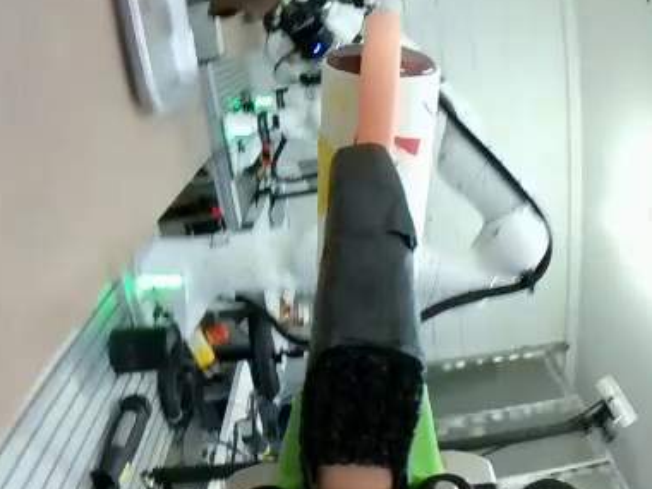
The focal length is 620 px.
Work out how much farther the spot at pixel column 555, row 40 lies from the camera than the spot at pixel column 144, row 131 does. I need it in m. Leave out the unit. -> 3.25
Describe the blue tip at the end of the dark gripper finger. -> The tip is orange-pink, not blue.
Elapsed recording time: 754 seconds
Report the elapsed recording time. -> 754 seconds
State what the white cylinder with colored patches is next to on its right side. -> The white cylinder is next to a white robot arm with a black cable.
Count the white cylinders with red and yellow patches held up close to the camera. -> There is one such cylinder.
